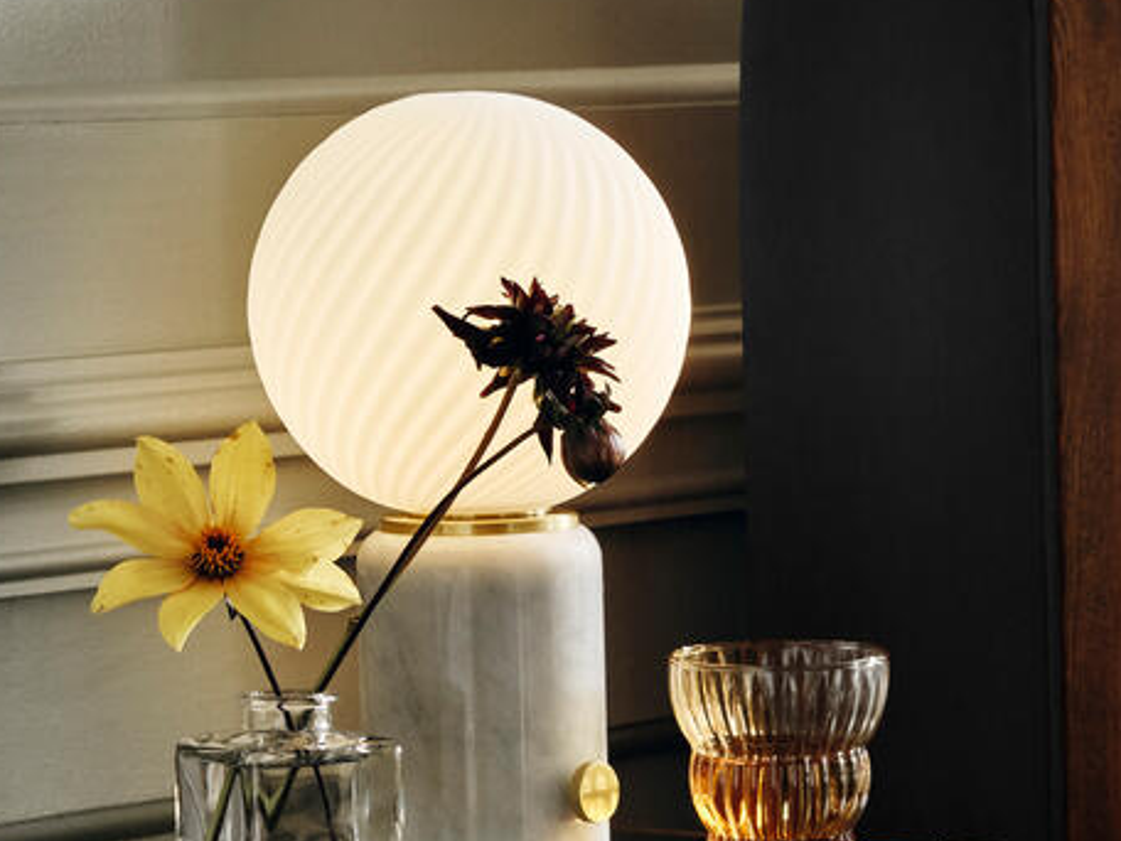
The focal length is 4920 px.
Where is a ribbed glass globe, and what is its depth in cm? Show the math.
Location: (453, 256)
Edges: (271, 399), (645, 178)
Size in pixels = √((645 - 271)² + (399 - 178)²) = 434 px
Physical size ≈ 15.5 cm
Distance = focal length · physical size / size in pixels = 4920 · 15.5 / 434 = 175.7 cm
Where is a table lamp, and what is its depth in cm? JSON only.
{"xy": [416, 434], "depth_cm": 175.6}
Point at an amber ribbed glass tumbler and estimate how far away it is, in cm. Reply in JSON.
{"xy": [778, 741], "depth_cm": 174.1}
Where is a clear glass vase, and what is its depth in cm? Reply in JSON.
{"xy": [288, 832], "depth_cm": 163.7}
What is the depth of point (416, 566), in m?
1.725
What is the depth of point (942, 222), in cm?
193.0
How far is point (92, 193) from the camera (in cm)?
185.8
